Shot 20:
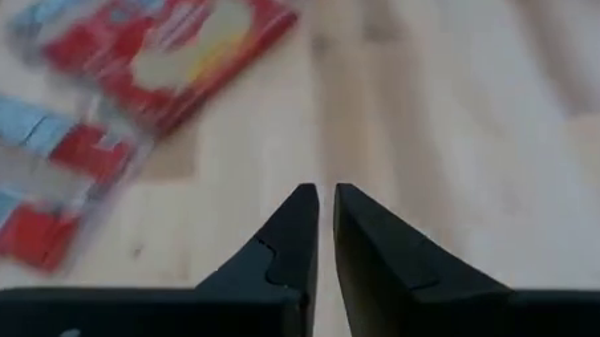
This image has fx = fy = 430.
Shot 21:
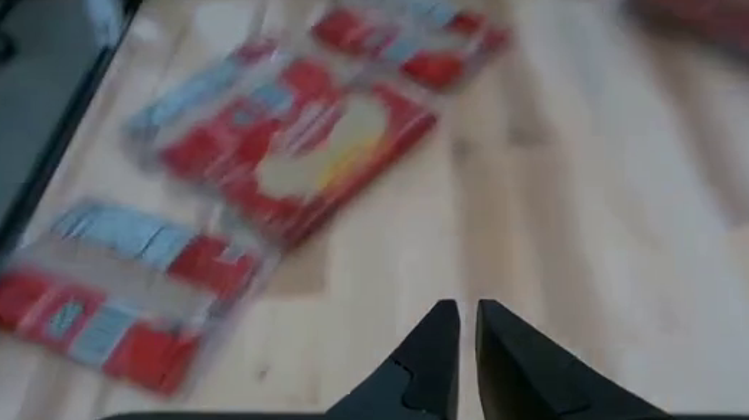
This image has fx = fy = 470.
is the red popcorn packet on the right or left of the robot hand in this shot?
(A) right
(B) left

(B) left

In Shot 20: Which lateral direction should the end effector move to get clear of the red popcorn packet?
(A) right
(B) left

(A) right

